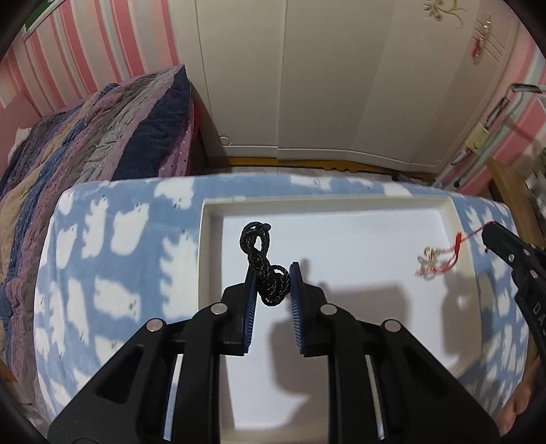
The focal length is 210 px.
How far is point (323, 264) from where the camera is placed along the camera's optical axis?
213 mm

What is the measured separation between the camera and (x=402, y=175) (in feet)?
3.92

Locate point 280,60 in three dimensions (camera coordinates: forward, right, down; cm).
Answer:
(65.3, 2.9, -61.1)

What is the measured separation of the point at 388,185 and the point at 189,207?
271 millimetres

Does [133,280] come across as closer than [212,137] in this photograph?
Yes

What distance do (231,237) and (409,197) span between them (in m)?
0.22

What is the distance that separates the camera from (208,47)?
584 millimetres

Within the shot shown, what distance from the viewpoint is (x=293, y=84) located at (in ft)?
2.46

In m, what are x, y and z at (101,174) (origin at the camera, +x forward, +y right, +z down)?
(0.514, -0.566, -0.146)

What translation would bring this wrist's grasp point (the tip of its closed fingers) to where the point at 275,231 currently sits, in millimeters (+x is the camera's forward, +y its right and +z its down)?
(96, 3, -21)

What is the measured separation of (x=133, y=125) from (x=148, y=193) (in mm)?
606

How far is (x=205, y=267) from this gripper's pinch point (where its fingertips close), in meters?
0.08

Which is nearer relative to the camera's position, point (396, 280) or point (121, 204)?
point (396, 280)

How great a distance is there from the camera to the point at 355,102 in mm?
807

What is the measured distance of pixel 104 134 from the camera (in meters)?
0.62

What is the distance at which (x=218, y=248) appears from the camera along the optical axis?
0.699ft

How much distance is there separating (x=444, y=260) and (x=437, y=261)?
1.6 centimetres

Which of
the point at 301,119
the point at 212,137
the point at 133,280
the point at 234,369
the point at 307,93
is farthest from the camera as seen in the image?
the point at 212,137

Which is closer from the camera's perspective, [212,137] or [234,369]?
[234,369]

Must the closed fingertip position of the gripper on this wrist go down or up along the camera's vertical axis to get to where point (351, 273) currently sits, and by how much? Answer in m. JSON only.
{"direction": "down", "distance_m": 0.024}

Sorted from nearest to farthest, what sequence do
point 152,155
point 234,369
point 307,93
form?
point 234,369
point 152,155
point 307,93

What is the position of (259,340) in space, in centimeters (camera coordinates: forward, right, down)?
(17.6, -1.3, 11.6)

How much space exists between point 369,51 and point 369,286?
2.823 feet

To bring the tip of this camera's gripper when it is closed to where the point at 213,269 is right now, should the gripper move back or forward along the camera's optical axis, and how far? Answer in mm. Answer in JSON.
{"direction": "forward", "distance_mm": 69}

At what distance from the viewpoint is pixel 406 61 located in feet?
1.83

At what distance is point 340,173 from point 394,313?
1.16m

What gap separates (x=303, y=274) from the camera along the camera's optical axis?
0.21m
